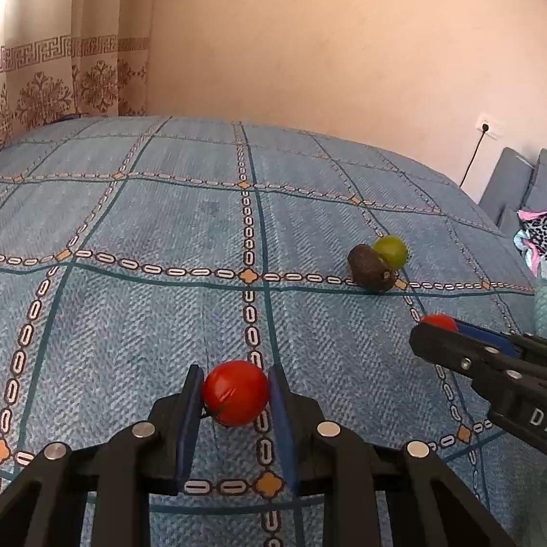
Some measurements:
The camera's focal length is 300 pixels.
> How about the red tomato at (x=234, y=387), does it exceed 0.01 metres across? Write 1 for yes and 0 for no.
1
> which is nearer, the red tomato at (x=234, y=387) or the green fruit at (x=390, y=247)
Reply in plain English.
It's the red tomato.
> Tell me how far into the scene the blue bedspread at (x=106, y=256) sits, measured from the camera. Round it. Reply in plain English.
0.19 metres or so.
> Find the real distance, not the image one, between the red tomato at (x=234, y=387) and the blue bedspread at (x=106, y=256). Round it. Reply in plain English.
Straight line: 0.13 metres.
